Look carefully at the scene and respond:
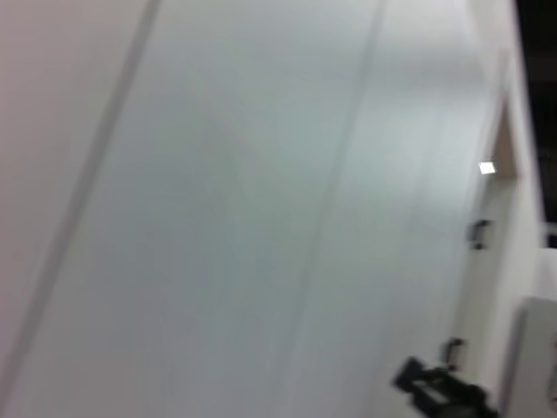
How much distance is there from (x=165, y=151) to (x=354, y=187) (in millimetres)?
414

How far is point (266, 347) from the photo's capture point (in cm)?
68.9

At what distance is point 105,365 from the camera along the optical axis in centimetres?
46.9

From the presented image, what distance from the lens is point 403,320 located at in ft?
3.77

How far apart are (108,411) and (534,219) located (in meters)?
2.63

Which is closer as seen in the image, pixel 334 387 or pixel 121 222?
pixel 121 222

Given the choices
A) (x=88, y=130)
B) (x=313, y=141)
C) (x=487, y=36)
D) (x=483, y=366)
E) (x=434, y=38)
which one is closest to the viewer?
(x=88, y=130)

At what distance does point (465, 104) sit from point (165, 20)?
0.99m

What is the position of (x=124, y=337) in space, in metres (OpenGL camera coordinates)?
(-0.119, -0.100, -0.483)

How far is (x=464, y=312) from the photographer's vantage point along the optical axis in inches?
90.11

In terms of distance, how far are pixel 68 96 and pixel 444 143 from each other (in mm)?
955

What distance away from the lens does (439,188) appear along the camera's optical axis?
1.25 m

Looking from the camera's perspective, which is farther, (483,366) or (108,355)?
(483,366)

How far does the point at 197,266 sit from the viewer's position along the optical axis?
556mm

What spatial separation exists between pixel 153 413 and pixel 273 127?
0.30 m

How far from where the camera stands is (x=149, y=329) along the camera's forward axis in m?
0.51

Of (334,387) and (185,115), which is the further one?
(334,387)

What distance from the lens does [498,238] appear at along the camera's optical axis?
92.78 inches

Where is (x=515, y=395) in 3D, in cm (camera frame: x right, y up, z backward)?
(95.5, -75.5, -257.8)

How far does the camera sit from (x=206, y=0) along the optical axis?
521 millimetres

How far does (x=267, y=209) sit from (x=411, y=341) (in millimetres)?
673

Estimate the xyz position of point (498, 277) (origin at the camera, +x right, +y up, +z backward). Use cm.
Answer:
(79.2, -24.9, -229.8)

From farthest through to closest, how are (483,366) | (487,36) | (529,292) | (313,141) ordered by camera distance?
(529,292)
(483,366)
(487,36)
(313,141)
